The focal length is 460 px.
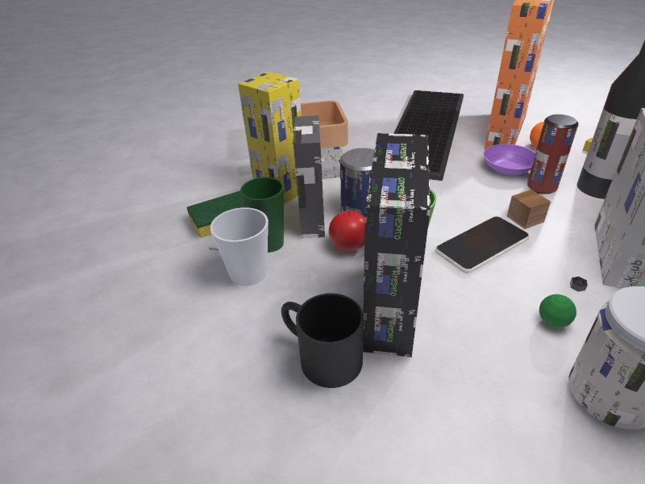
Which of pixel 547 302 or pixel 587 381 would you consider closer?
pixel 587 381

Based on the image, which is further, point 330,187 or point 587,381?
point 330,187

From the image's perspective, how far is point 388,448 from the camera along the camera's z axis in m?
0.479

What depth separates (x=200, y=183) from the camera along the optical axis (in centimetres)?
92.2

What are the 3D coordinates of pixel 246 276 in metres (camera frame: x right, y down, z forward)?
(-0.111, 0.050, 0.666)

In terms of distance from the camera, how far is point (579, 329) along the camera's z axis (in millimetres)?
591

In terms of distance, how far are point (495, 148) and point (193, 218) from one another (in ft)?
2.004

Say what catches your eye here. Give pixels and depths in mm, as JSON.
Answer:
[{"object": "block", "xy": [528, 209], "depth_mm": 739}, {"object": "box", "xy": [395, 242], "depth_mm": 461}, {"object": "cup", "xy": [246, 252], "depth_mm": 632}]

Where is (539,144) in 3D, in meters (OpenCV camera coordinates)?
(0.380, -0.170, 0.801)

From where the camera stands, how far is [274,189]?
0.721 m

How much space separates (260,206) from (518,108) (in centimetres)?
56.8

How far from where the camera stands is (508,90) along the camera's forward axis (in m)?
0.892

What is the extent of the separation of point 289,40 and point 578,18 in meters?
1.131

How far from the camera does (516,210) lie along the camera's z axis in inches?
30.09

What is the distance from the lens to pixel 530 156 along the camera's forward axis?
0.908 m

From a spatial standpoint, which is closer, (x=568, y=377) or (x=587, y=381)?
(x=587, y=381)

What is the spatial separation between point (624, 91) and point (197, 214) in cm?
71.6

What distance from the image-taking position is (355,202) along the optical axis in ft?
2.506
